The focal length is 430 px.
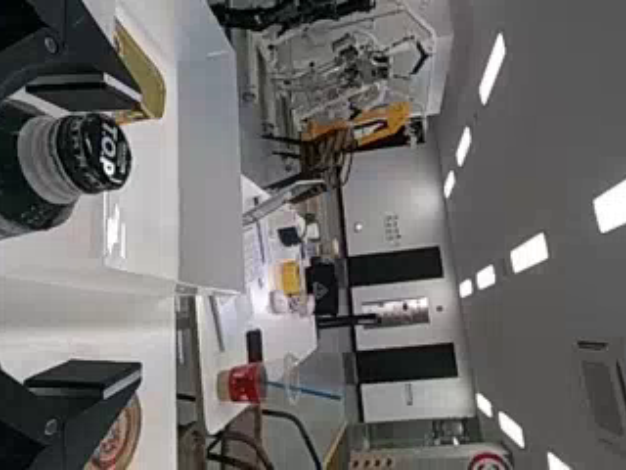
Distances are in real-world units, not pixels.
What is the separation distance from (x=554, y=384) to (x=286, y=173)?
378.5cm

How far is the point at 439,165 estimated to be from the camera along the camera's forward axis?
8499 millimetres

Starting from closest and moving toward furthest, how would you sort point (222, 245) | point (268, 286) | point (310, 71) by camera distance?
point (222, 245)
point (268, 286)
point (310, 71)

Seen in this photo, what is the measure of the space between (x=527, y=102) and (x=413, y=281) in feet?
15.590

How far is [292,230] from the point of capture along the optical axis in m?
1.455

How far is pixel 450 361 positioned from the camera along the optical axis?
27.471ft

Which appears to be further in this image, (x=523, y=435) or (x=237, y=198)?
(x=523, y=435)

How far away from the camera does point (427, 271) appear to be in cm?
854.2

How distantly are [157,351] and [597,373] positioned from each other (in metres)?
4.084

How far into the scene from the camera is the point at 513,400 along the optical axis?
6.051m

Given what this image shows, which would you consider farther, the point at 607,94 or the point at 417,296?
the point at 417,296

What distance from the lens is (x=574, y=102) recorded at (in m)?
3.445

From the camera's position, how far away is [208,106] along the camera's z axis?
57.3 cm

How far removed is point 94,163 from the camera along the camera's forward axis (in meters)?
0.206

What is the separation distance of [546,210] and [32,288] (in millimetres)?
4706

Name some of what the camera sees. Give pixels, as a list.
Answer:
- gold can [141,79]

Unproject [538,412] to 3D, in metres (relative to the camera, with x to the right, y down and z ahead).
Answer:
(2.742, 2.152, 5.004)

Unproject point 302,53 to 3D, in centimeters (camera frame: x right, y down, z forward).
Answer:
(-12.5, -218.1, 510.0)
